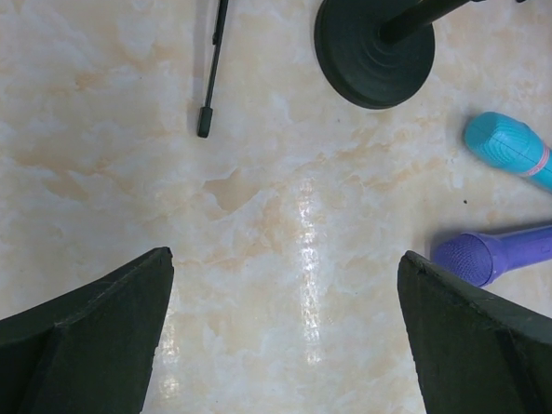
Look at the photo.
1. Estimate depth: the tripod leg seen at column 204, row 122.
11.2 inches.
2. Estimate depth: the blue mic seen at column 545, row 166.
14.3 inches.
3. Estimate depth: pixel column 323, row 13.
12.4 inches.
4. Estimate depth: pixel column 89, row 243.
10.9 inches.
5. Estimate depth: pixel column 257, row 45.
12.2 inches.
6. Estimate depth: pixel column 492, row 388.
3.2 inches.
